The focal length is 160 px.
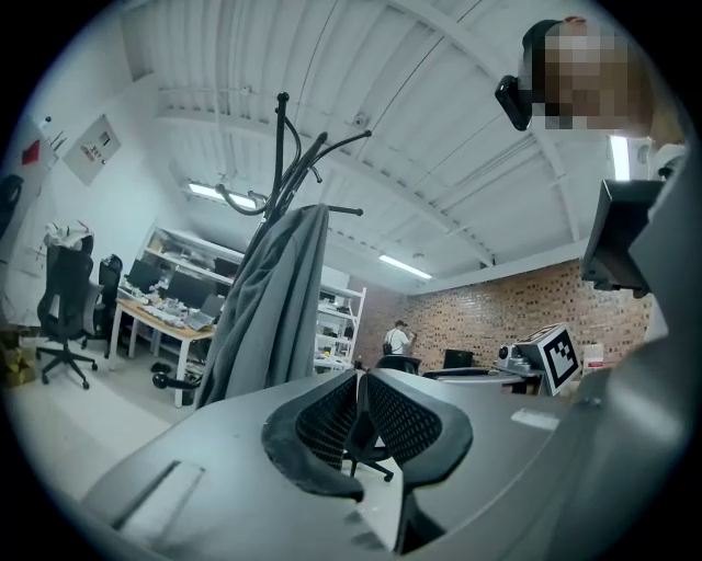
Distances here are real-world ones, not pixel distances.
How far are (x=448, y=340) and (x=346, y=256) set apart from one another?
2655 mm

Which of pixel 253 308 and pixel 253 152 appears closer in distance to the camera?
pixel 253 308

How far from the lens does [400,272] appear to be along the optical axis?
396.2 centimetres

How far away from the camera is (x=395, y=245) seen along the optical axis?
3002 mm

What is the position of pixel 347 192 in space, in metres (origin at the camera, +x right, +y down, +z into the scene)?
(-0.110, -1.204, 2.039)

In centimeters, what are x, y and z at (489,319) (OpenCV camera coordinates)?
(218.5, 60.1, 223.5)

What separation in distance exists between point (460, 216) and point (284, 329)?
248.3 cm

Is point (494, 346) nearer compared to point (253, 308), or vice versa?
point (253, 308)

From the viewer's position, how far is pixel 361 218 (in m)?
2.50

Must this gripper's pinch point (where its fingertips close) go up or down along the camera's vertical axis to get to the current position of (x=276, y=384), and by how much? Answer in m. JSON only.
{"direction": "down", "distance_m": 0.053}

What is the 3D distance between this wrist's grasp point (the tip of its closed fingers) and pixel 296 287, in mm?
124

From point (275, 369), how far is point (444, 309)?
3596mm

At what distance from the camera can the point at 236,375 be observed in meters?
0.13

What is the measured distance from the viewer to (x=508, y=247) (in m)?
2.11

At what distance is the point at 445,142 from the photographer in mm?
1129

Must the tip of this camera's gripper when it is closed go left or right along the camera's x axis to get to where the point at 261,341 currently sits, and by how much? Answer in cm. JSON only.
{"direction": "left", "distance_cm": 10.4}

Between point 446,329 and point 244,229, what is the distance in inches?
175.38

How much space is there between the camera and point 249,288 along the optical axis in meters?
0.18

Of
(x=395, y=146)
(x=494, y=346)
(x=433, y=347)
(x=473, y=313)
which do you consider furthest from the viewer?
(x=433, y=347)

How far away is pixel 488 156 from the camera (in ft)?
3.52

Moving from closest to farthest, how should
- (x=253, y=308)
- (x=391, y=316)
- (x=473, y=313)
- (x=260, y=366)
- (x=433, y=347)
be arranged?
(x=260, y=366), (x=253, y=308), (x=473, y=313), (x=433, y=347), (x=391, y=316)

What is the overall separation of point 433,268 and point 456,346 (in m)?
1.69

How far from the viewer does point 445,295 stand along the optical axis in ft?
10.60

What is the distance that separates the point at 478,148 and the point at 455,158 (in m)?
0.24

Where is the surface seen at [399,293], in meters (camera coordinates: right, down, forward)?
(1.271, 0.303, 4.653)

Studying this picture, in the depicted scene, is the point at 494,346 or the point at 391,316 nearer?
the point at 494,346

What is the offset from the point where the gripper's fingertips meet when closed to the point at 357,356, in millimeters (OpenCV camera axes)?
(48, 2655, 5628)
